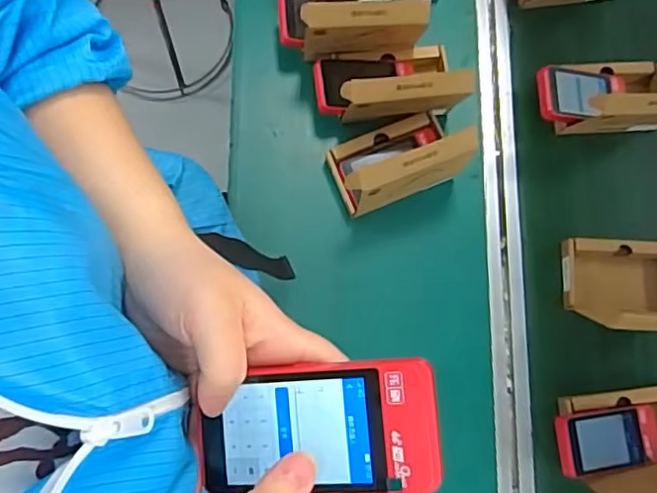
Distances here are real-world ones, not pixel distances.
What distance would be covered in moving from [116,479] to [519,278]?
57.2 cm

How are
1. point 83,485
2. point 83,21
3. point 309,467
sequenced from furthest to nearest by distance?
point 83,21
point 309,467
point 83,485

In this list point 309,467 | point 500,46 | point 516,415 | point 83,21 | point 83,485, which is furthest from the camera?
point 500,46

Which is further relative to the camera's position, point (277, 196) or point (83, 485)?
point (277, 196)

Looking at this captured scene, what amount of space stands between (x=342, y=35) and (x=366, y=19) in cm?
4.1

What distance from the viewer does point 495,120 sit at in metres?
0.755

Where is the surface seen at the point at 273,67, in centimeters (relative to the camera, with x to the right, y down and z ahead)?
(-6.6, -21.5, 74.2)

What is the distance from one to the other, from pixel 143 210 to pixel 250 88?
437 mm

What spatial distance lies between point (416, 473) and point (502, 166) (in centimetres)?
53.6

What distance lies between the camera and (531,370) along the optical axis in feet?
2.337

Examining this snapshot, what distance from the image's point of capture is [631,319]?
0.622 metres

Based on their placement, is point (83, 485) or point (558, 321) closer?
point (83, 485)

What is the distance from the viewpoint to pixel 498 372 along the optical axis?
0.710 metres

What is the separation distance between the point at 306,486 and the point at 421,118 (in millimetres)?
519

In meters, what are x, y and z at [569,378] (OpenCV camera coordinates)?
(0.277, 0.152, 0.711)

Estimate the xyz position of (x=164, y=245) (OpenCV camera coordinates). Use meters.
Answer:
(-0.086, -0.001, 0.322)

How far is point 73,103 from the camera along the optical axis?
1.147ft

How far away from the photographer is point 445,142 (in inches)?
24.21

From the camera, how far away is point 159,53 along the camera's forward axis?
1472 mm

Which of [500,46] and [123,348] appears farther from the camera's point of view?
[500,46]

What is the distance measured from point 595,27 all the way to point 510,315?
1.387 feet

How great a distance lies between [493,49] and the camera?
31.17 inches

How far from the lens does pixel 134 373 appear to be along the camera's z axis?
0.264m
